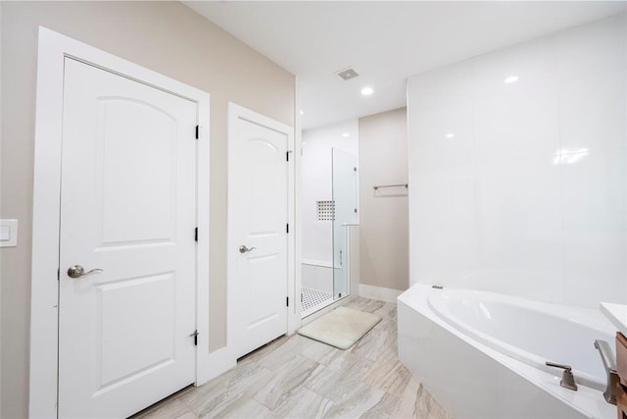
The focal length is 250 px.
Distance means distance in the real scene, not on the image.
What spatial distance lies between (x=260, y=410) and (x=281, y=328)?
88cm

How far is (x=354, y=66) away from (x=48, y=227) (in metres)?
2.56

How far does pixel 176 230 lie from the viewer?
5.49 ft

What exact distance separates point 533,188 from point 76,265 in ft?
10.2

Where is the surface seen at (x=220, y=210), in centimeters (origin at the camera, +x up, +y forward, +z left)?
(-1, 192, 71)

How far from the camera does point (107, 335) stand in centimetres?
137

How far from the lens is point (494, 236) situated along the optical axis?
2189mm

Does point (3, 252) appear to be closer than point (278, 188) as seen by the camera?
Yes

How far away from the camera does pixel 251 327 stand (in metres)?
2.12

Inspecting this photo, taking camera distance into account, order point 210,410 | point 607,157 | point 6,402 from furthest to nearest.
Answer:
1. point 607,157
2. point 210,410
3. point 6,402

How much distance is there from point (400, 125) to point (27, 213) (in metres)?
3.57

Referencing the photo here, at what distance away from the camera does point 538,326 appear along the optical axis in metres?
1.79

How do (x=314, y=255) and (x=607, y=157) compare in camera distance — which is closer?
(x=607, y=157)

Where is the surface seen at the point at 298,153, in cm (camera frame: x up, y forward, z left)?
(58, 261, 16)

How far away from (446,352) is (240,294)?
1512 millimetres

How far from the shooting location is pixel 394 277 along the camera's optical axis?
340 centimetres

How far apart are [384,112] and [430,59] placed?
1.22 metres

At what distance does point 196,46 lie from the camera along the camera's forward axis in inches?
70.8

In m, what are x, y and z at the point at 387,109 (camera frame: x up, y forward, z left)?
(1.39, 3.49, -1.03)

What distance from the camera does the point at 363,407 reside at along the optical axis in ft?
5.06

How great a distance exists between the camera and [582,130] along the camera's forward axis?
188cm

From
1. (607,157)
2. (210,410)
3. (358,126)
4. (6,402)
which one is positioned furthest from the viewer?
(358,126)

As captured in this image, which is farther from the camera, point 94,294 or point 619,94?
point 619,94
